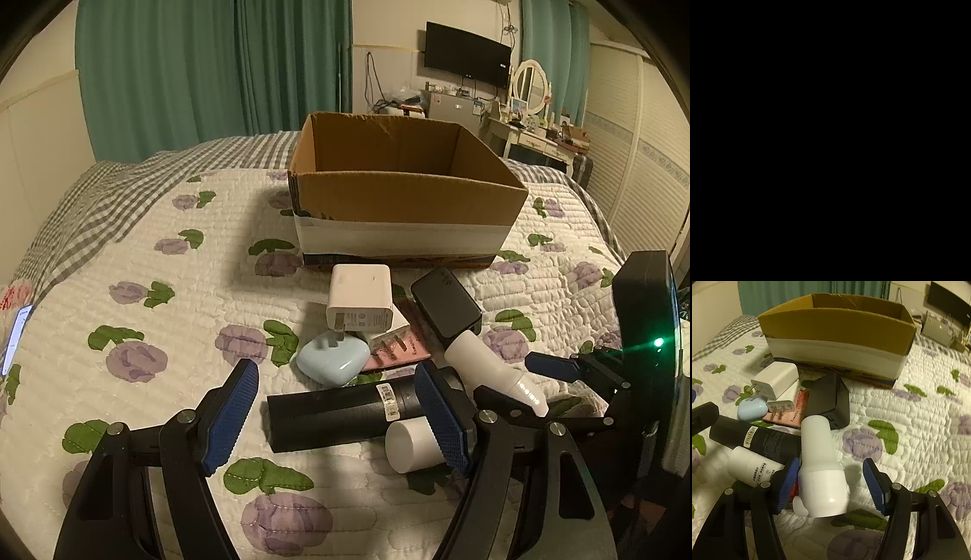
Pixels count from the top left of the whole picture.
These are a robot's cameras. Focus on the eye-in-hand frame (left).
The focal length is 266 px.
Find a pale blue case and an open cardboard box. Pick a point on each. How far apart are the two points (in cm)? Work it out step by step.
Pale blue case: pixel (332, 362), depth ≈ 18.8 cm
Open cardboard box: pixel (405, 202), depth ≈ 19.7 cm
Offset across the image ≈ 13.6 cm
Depth offset = 19.7 - 18.8 = 0.9 cm
Total distance = sqrt(offset across the image^2 + depth offset^2) = sqrt(13.6^2 + 0.9^2) = 13.6 cm
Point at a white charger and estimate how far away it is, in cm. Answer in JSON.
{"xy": [360, 296], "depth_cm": 19.6}
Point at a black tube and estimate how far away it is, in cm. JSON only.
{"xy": [341, 413], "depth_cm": 16.1}
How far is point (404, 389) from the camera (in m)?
0.175
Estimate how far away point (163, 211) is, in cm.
31.8
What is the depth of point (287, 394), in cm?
18.6
